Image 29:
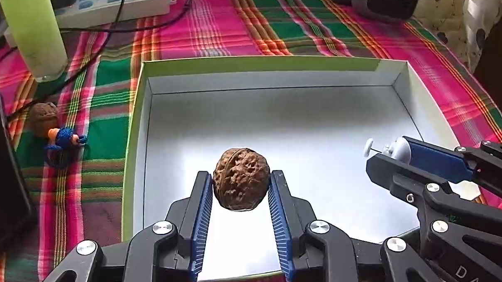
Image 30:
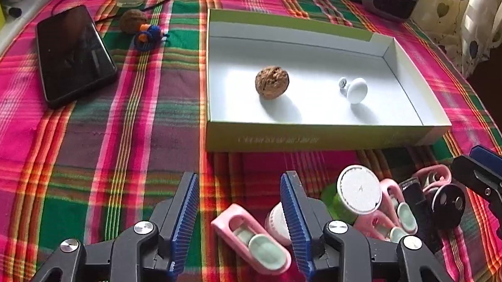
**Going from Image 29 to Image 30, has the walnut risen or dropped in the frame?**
risen

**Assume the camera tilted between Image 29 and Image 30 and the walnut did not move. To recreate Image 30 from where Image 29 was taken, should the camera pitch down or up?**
down

